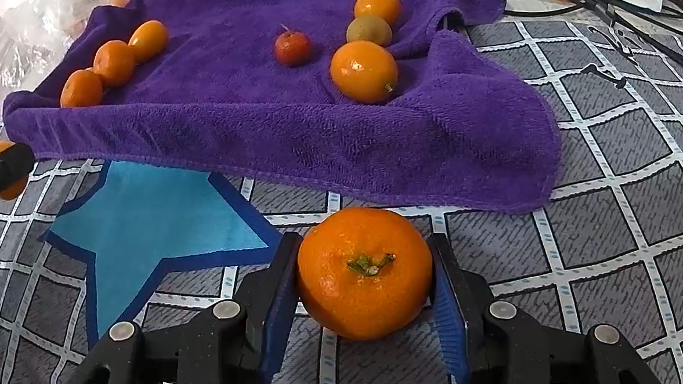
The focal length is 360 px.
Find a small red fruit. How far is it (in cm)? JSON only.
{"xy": [291, 48], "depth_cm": 21.2}
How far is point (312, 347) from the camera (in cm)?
11.0
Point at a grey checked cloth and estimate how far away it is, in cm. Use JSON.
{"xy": [655, 234], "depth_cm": 11.2}
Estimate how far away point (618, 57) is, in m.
0.20
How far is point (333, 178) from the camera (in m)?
0.15
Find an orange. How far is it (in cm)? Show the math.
Location: (362, 263)
Endpoints: (297, 273), (432, 273)
Apparent size = 432 - 297 = 135 px
Physical size: about 3.8 cm
Depth = focal length * physical size / apparent size = 360 * 3.8 / 135 = 10.1 cm
